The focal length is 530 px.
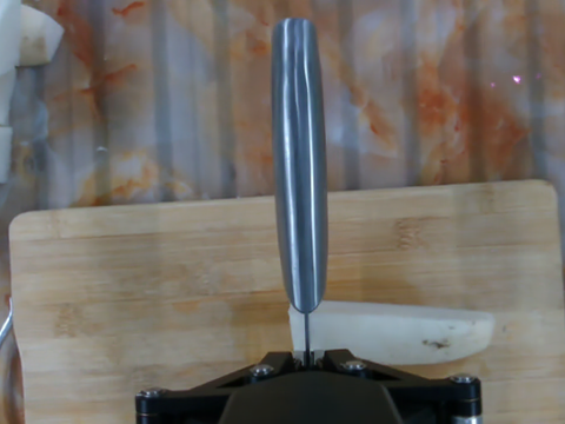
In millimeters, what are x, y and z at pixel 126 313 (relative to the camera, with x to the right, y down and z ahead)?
(-95, 62, 332)

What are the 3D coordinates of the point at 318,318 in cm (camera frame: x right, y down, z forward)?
(2.0, 5.9, 29.2)

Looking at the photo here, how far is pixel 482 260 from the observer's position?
1.046 feet

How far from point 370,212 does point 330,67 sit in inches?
3.89

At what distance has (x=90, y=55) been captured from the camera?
1.165 feet

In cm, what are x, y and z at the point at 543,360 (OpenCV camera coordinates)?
(15.8, 9.1, 31.5)

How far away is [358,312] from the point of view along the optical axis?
295mm

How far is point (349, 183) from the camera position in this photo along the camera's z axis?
34.2 centimetres

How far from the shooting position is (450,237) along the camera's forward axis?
1.052 feet

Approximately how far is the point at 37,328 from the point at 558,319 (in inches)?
12.55

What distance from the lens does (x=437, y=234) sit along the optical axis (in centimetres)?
32.1

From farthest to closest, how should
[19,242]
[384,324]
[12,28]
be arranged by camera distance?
[19,242], [12,28], [384,324]

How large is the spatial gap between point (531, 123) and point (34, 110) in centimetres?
32.1

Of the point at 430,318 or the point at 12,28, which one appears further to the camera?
the point at 12,28

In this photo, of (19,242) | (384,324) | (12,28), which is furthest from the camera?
(19,242)

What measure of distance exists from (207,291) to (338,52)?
0.174 m

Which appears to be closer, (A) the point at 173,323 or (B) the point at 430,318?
(B) the point at 430,318

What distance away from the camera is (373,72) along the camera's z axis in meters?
0.343

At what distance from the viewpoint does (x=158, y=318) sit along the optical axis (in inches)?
13.02

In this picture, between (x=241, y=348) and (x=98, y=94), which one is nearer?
(x=241, y=348)

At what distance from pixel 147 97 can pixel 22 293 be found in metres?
0.145

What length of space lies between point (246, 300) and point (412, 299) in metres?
0.102

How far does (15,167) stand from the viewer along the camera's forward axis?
1.171 feet
